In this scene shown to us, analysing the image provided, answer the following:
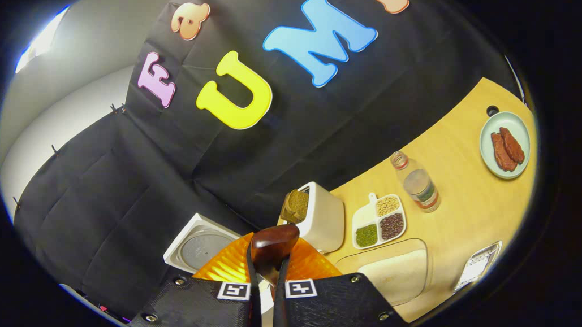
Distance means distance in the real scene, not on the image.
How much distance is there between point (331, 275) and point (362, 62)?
26.47 inches

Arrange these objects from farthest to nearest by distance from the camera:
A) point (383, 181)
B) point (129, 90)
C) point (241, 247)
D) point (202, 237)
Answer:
point (129, 90), point (383, 181), point (202, 237), point (241, 247)

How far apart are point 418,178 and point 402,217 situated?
0.174 meters

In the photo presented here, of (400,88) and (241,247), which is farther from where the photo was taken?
(400,88)

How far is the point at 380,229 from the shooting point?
434 millimetres

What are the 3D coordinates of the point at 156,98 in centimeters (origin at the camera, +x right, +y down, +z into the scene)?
(-70.3, -39.1, 71.2)

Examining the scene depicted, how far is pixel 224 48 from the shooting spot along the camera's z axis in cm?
56.3

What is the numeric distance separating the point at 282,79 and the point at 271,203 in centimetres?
72.0

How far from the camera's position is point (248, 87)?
658mm

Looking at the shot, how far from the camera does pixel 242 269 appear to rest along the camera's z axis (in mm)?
85

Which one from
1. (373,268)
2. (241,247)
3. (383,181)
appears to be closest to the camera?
(241,247)

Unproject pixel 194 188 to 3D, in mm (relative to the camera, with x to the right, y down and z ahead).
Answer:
(-560, 177, 952)

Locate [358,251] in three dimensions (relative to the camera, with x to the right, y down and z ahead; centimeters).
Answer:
(20.5, 28.6, 44.5)

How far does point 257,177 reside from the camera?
0.909 metres

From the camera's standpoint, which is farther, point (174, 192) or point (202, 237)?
point (174, 192)

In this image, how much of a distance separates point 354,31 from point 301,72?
280 mm

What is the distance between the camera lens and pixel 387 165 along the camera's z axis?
59.8 cm

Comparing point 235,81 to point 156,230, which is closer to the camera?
point 235,81

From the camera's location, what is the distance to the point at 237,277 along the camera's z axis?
0.077 meters

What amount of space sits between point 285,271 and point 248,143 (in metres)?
0.762

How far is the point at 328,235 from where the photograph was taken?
0.483 m

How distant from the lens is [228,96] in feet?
2.274

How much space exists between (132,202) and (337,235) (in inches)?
48.96
